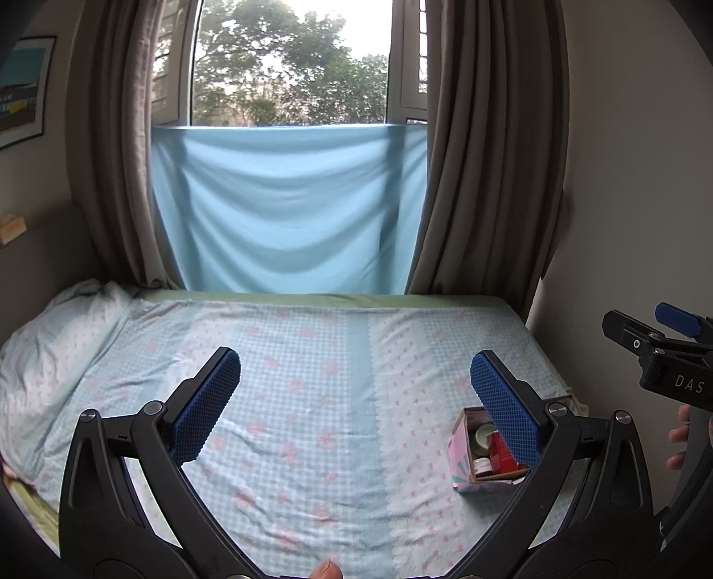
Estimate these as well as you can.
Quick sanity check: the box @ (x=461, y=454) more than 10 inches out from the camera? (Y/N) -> Y.
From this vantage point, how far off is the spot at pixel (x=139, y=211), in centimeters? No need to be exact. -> 79 centimeters, roughly.
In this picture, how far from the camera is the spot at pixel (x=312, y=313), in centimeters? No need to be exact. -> Roughly 92 centimeters.
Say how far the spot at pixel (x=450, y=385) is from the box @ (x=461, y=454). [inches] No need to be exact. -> I get 9 inches.
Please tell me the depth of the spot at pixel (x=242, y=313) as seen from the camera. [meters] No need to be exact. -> I'd estimate 0.89 meters.
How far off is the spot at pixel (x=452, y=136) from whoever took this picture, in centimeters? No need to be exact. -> 79 centimeters from the camera.
